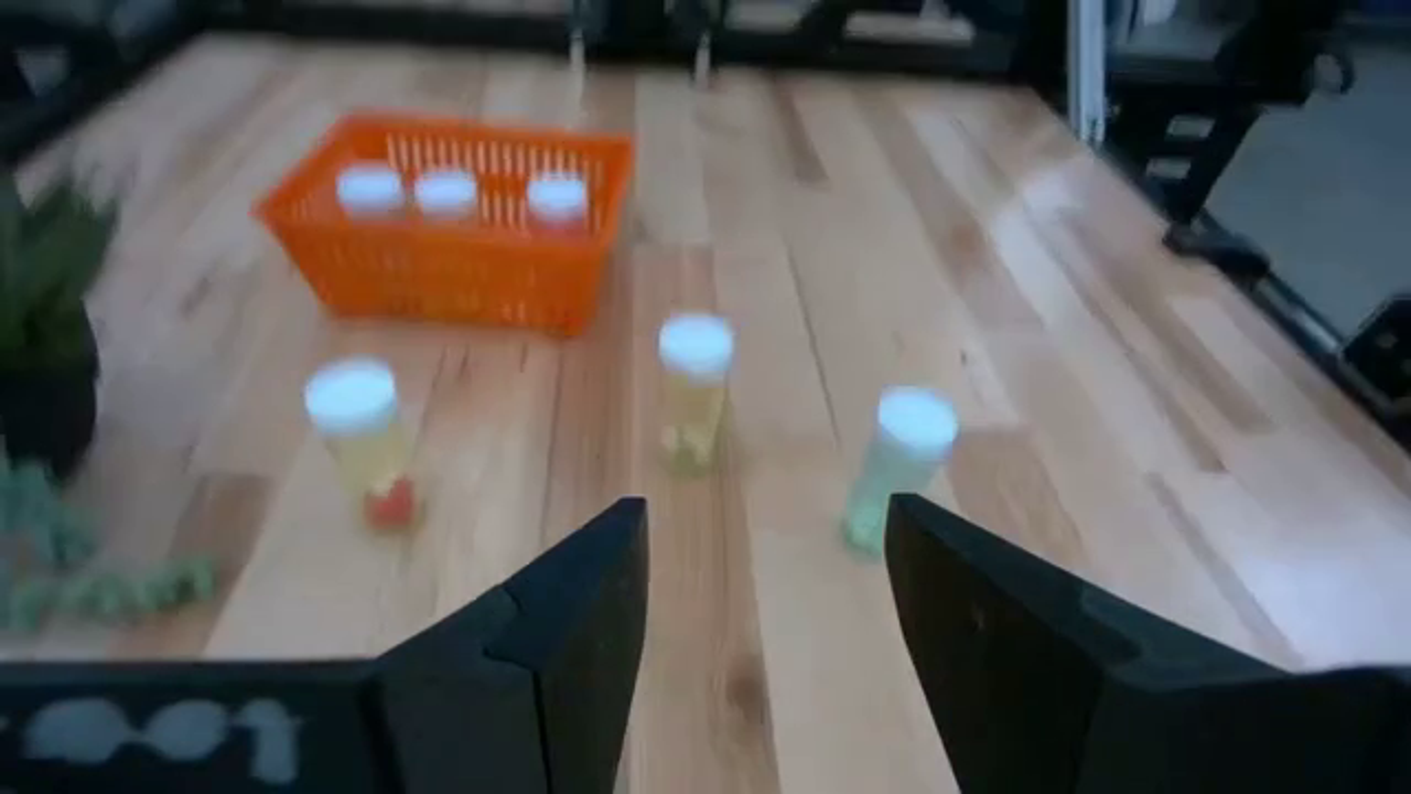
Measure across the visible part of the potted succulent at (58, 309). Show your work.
Actual span ≈ 10.1 cm
Opposite edges: (58, 184), (58, 477)
Apparent span = 477 - 184 = 293 px
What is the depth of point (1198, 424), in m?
0.337
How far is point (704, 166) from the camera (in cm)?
48.7
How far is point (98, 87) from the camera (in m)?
0.471
